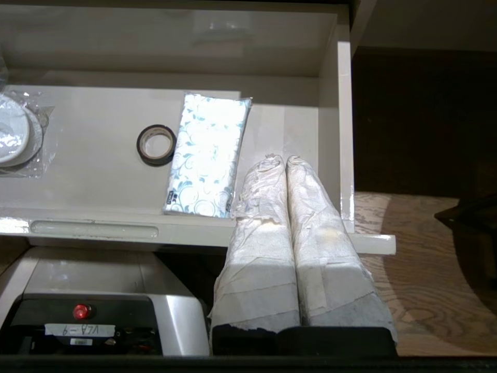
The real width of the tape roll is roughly 2.5 inches.
